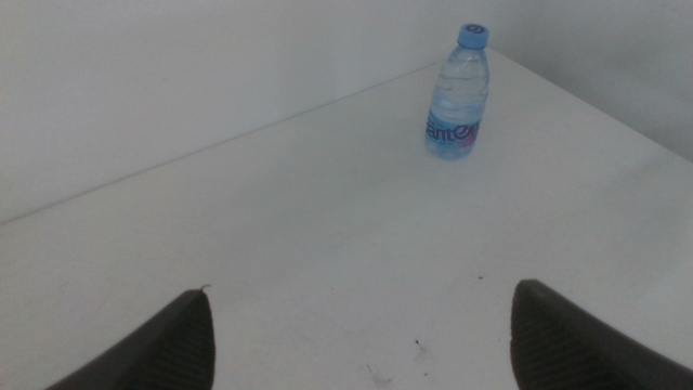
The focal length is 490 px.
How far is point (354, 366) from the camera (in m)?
0.433
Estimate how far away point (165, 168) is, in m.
0.623
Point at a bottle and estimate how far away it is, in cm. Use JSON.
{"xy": [457, 96], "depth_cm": 55.5}
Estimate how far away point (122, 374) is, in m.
0.080
